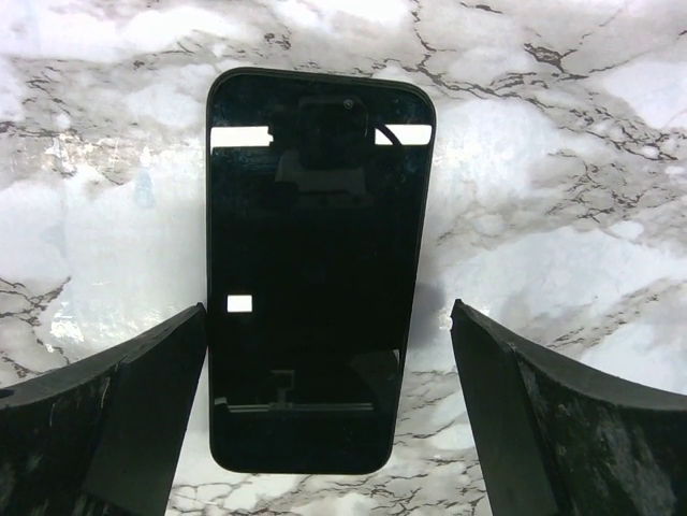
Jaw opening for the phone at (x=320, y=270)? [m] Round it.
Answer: Just about 0.07 m.
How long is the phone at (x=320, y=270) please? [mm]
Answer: Somewhere around 147 mm.
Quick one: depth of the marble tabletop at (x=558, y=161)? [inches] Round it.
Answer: Maybe 6 in.
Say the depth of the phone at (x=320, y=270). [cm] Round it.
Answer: The depth is 14 cm.
